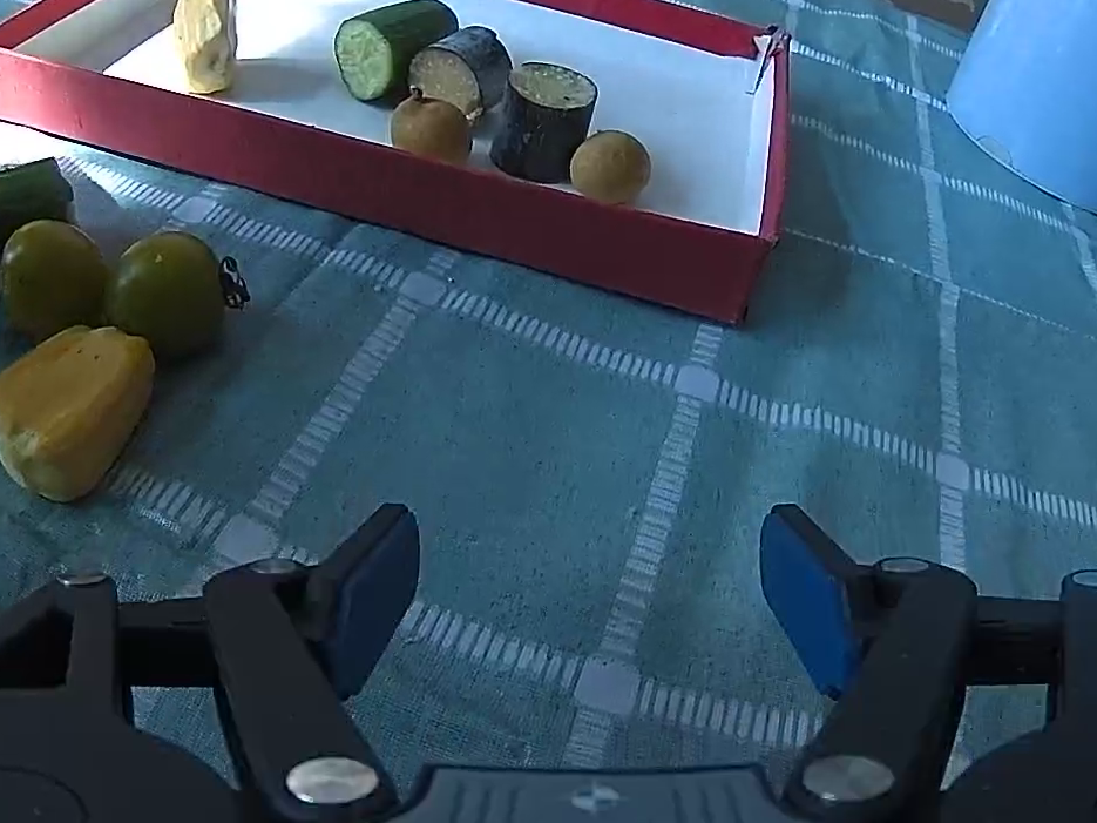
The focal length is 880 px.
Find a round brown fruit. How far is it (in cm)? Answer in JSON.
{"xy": [609, 168], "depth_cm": 31.0}
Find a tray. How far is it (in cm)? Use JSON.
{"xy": [719, 126], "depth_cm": 38.9}
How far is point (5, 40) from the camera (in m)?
0.29
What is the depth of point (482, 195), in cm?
27.2
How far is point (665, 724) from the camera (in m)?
0.18
